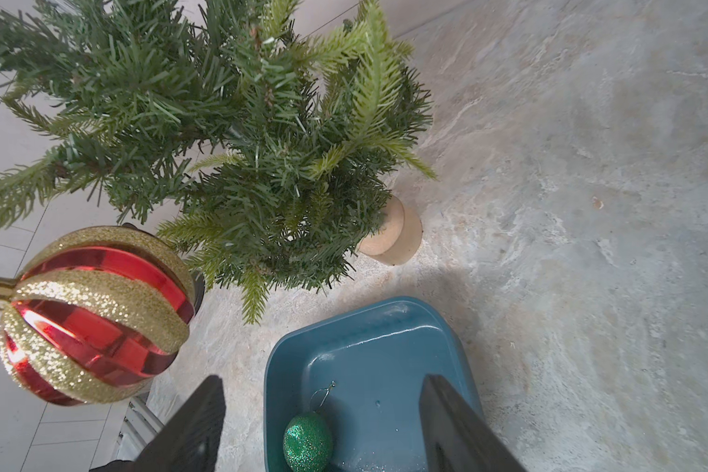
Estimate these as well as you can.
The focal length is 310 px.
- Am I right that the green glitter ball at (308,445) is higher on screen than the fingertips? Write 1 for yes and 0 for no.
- 0
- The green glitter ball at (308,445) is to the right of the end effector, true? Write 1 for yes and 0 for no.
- 0
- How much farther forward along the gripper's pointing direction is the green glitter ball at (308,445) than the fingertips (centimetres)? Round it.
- 14 cm
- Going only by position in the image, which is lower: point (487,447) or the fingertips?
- point (487,447)
